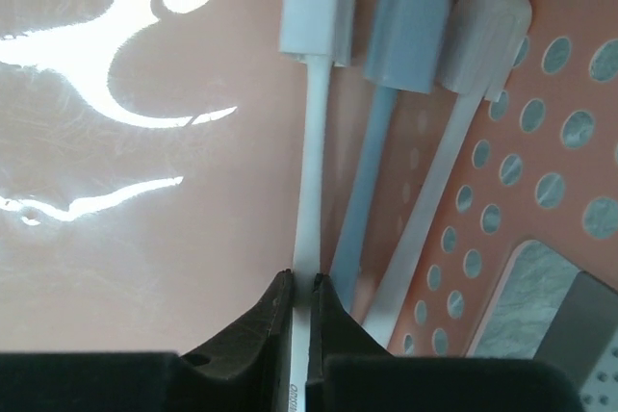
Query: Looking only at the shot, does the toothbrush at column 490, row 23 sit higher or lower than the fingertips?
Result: higher
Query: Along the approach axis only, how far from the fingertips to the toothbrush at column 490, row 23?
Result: about 2.9 cm
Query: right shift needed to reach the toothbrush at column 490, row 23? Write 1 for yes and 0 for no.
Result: 1
